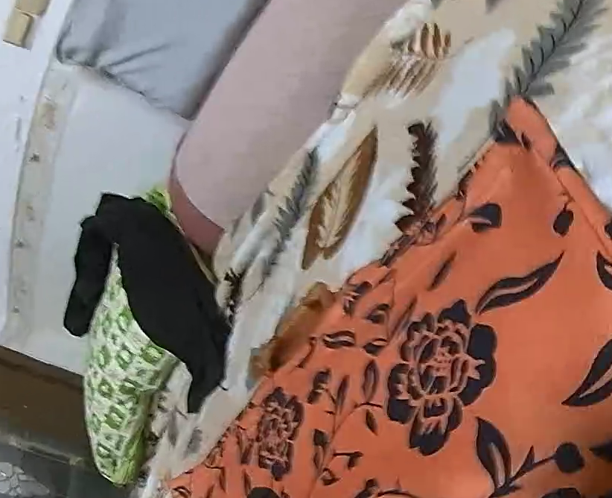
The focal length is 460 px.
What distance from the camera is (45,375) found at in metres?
1.33

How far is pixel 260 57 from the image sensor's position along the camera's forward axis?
64.7cm

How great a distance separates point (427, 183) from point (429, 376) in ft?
0.62

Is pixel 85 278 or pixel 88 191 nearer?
pixel 85 278

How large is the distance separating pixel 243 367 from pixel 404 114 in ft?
1.13

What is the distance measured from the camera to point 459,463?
0.518ft

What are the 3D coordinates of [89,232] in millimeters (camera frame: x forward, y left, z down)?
(897, 458, -59)

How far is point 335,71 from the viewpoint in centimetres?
59.2

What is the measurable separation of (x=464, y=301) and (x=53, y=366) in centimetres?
153.0

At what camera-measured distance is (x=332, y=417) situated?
0.26 meters

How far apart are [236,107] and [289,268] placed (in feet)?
0.98

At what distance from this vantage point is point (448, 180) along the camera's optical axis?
1.053 feet

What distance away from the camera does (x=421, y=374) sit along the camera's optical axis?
208 mm

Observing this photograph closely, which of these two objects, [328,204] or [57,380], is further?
[57,380]

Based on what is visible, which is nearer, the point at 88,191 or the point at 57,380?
the point at 88,191

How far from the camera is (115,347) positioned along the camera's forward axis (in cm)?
75.7

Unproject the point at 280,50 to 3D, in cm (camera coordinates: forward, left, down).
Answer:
(62.2, 5.0, -28.9)
